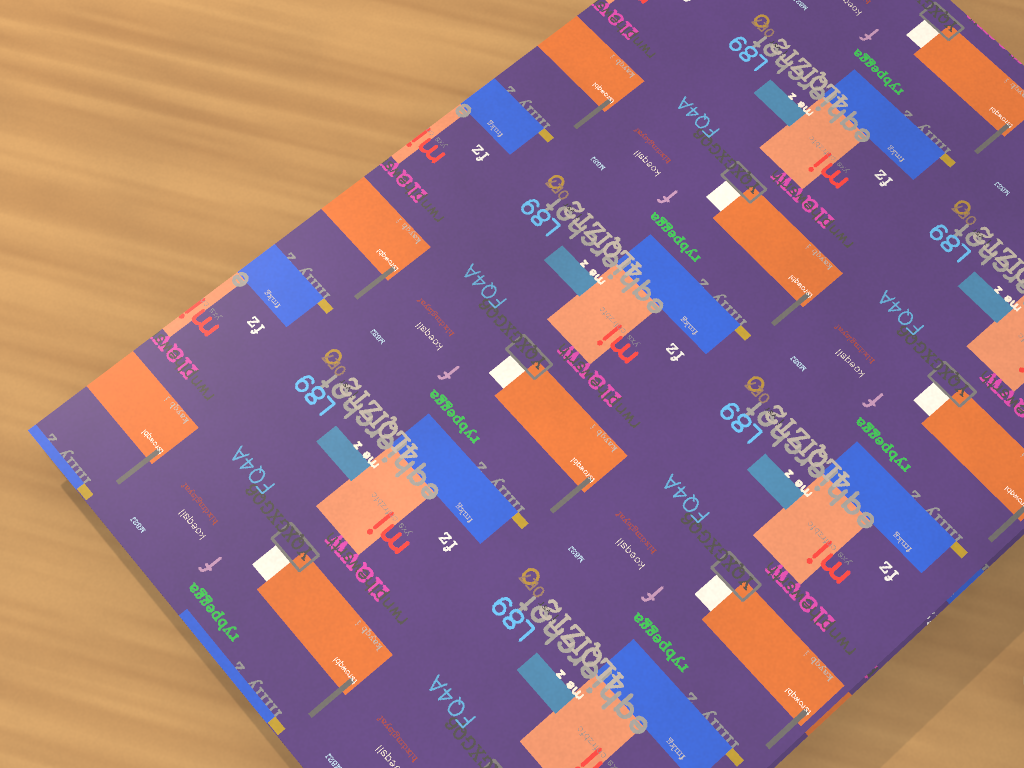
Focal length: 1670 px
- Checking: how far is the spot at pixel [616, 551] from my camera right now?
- 36.8 cm
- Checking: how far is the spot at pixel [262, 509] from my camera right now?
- 37.1 cm
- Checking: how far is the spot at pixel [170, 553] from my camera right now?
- 36.8 cm
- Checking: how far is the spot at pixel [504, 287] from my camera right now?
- 39.1 cm
